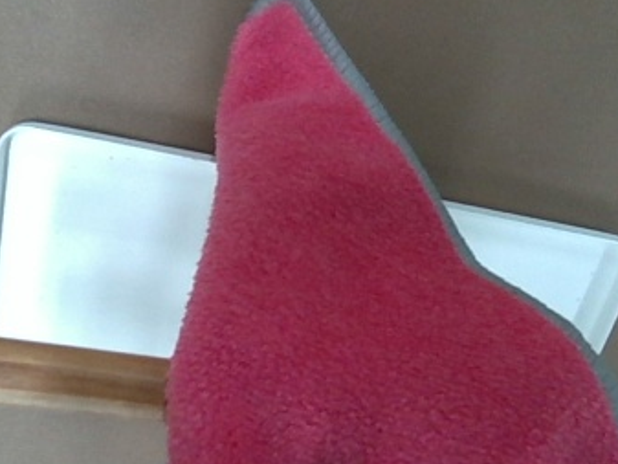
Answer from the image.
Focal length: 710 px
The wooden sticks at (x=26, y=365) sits 14.9 cm from the camera.
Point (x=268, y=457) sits 14.0 cm from the camera.
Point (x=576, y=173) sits 26.3 cm from the camera.
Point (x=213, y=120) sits 23.3 cm from the camera.
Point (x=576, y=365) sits 16.8 cm from the camera.
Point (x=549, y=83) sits 24.7 cm from the camera.
